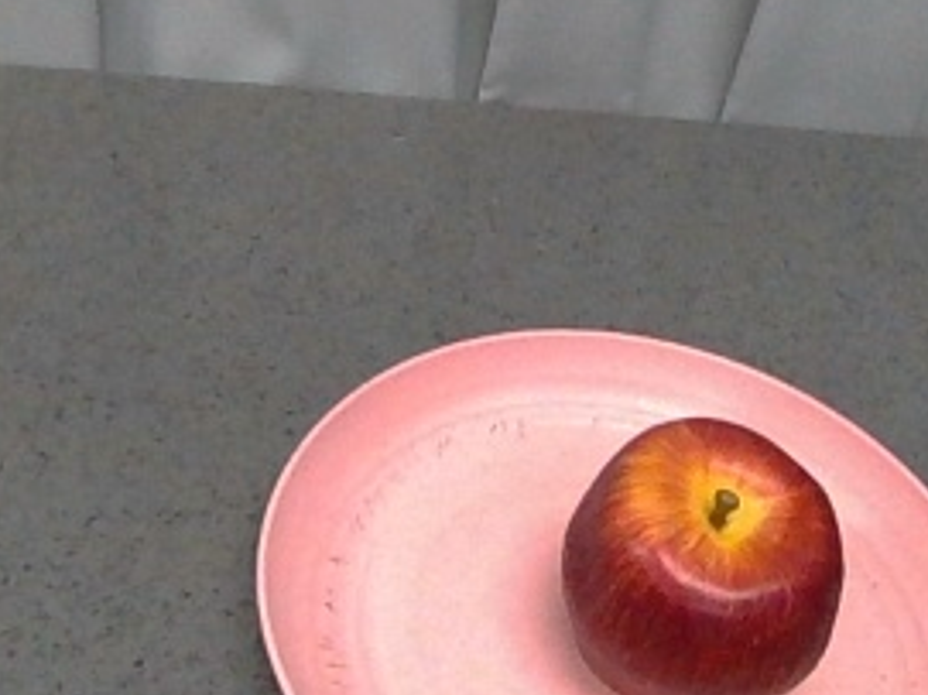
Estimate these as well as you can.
I need the width of the apple at (700, 563).
[A] 2.7 centimetres [B] 7.5 centimetres [C] 4.5 centimetres
Answer: B
Looking at this photo, what's the depth of the apple at (700, 563)?
[A] 131.6 centimetres [B] 19.4 centimetres [C] 36.7 centimetres [D] 69.5 centimetres
Answer: C
